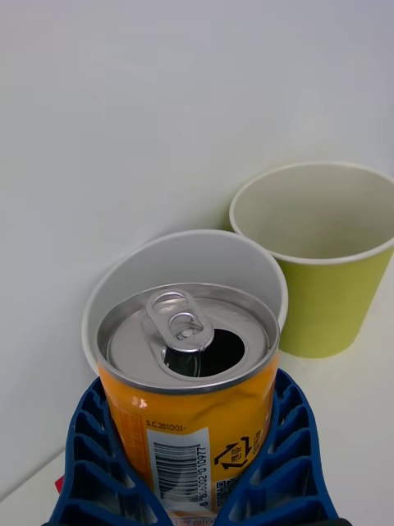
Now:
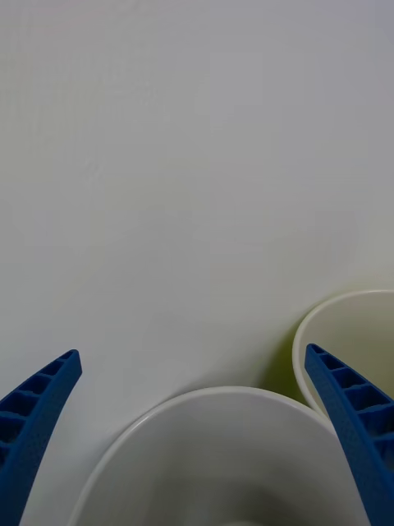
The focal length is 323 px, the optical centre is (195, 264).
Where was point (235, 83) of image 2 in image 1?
out of view
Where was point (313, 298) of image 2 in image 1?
[248, 174]
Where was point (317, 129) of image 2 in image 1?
[229, 30]
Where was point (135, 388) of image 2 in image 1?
[115, 233]
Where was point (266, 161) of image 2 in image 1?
[190, 58]
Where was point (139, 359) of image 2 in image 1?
[116, 211]
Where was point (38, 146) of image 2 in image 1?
[26, 50]
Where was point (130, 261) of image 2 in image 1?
[98, 136]
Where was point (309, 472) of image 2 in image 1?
[240, 282]
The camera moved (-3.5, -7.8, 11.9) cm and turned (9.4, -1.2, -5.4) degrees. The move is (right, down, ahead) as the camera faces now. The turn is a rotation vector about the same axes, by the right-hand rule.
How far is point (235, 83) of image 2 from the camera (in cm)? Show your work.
Match in image 1: out of view, so can't triangulate
Depth ~ 21.5 cm
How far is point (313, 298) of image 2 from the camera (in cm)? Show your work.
Match in image 1: (248, 174)
Lens distortion: small
With the camera's turn undone = (248, 174) rotated by (-9.4, 1.2, 5.4) degrees = (259, 234)
Parallax in y = 234 - 298 = -64 px
Pixels from centre = 234 - 264 = -30 px
Depth = (focal length * move down - pixels from centre * move ahead) / parallax = (323 * (-7.8) - (-30) * 11.9) / (-64) = (-2519.4 - (-357)) / (-64) = -2162.4 / (-64) = 33.8 cm
